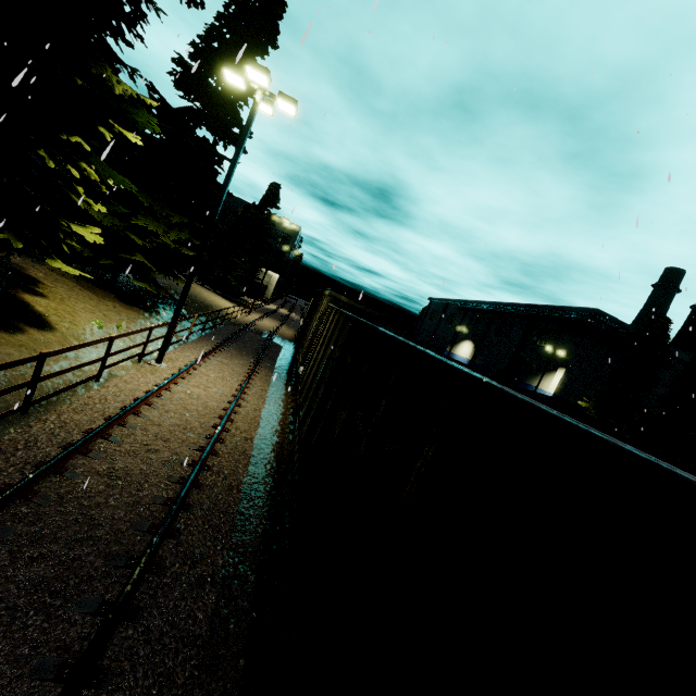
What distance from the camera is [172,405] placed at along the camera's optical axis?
32.0 ft

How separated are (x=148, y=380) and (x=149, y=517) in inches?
237

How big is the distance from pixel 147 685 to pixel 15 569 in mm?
2124

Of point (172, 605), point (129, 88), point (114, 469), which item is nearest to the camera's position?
point (172, 605)

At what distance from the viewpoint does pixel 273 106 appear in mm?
12109

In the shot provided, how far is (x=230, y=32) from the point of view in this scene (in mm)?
15984

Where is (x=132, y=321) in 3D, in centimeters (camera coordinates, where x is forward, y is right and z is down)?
(1476, -915, -113)

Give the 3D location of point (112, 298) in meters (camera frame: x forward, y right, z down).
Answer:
(15.80, -10.69, -2.25)

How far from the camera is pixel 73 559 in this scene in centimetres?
454

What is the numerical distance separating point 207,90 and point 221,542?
1884 cm

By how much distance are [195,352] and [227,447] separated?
7.78m

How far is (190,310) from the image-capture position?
2164 centimetres

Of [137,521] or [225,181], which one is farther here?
[225,181]

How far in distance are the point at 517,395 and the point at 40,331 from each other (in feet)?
40.0

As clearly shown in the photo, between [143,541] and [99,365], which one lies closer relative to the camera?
[143,541]

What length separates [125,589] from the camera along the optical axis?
421cm

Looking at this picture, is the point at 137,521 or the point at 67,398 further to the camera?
the point at 67,398

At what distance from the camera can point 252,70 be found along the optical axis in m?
10.3

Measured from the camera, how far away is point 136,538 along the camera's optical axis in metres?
5.20

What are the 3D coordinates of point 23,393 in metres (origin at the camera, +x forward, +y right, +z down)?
(7.32, -6.83, 0.95)

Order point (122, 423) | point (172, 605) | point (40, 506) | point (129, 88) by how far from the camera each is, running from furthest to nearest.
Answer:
1. point (129, 88)
2. point (122, 423)
3. point (40, 506)
4. point (172, 605)

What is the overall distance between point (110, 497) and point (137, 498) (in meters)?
0.40

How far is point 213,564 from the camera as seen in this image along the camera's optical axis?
543cm
